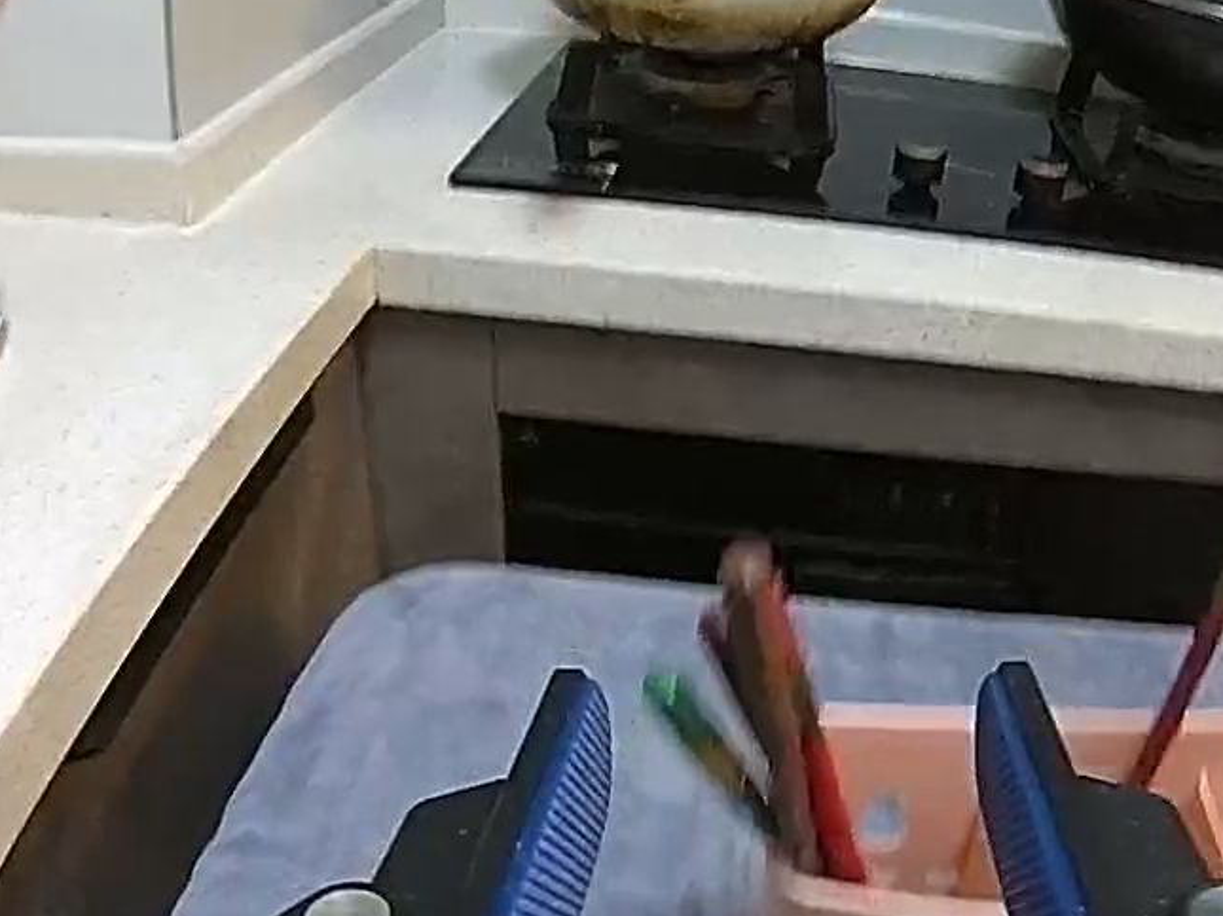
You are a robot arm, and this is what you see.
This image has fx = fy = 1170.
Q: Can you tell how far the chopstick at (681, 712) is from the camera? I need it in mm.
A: 212
